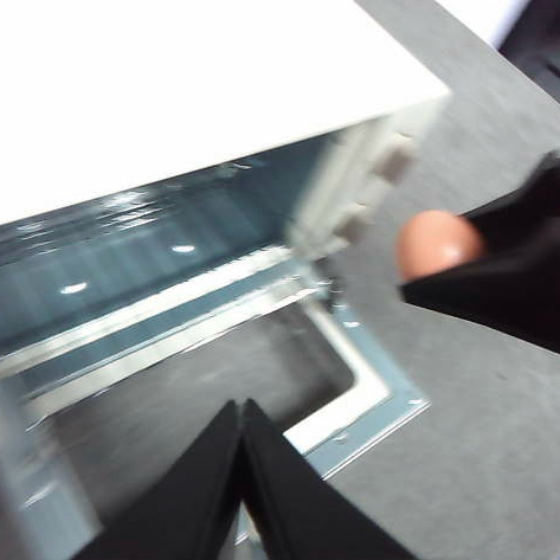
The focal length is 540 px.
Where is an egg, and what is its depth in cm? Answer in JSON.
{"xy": [437, 242], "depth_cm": 26.8}
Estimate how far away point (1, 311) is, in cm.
39.8
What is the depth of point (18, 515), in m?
0.345
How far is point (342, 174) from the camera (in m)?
0.393
